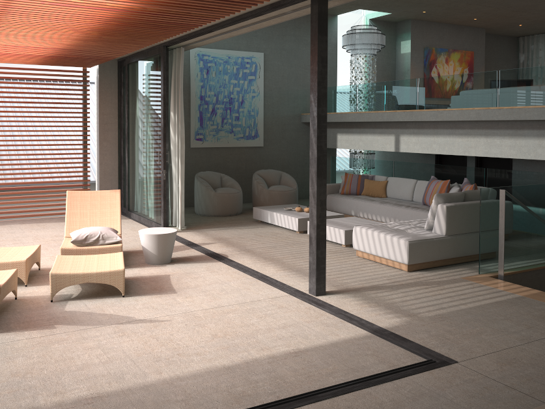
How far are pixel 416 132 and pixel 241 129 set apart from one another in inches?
149

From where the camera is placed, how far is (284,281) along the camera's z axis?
633 cm

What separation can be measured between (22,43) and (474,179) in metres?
7.50

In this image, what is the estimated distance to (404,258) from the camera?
6.70m

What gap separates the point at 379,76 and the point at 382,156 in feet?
6.74

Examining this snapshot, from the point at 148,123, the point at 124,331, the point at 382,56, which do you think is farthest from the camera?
the point at 382,56

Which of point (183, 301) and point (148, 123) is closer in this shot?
point (183, 301)

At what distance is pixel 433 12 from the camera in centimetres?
1295

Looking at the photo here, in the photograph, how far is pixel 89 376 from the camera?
3.98 meters

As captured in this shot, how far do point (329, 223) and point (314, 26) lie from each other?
3.72 m

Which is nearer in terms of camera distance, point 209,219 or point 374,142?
point 209,219

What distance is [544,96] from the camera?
8124 millimetres

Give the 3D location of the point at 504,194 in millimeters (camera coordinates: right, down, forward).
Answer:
(2560, -118, 6430)

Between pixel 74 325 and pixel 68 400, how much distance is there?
4.55ft

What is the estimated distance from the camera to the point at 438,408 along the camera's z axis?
141 inches

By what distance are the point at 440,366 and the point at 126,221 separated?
7208mm

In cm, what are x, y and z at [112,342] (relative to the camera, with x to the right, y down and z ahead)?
(-125, 107, 458)

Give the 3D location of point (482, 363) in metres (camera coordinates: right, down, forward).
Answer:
(1.48, 1.11, 4.24)

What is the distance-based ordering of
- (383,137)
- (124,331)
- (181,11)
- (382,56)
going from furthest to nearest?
(382,56) → (383,137) → (181,11) → (124,331)

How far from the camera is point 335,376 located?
4.04 m

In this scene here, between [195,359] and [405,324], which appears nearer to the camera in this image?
[195,359]

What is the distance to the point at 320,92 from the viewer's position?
552 cm

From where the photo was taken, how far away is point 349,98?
11.8 metres
